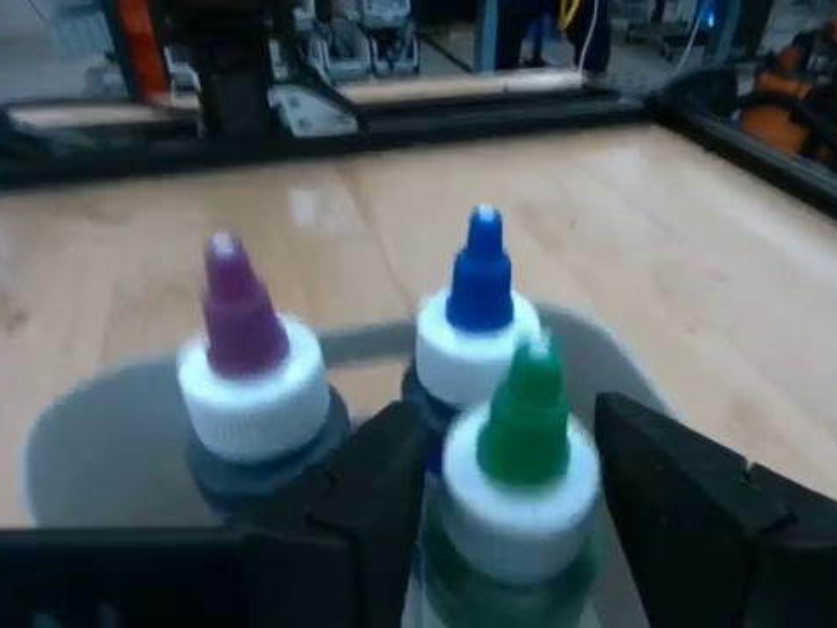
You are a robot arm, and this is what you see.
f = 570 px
Operator: If a tool sweeps the purple-tipped bottle at (x=248, y=374) leftward in the camera image, does the purple-tipped bottle at (x=248, y=374) get closer to the blue-tipped bottle at (x=476, y=323)?
Robot: No.
Operator: Which way would a fan aimed from the blue-tipped bottle at (x=476, y=323) at the purple-tipped bottle at (x=248, y=374) push the air, right or left as seen by the camera?
Robot: Left.
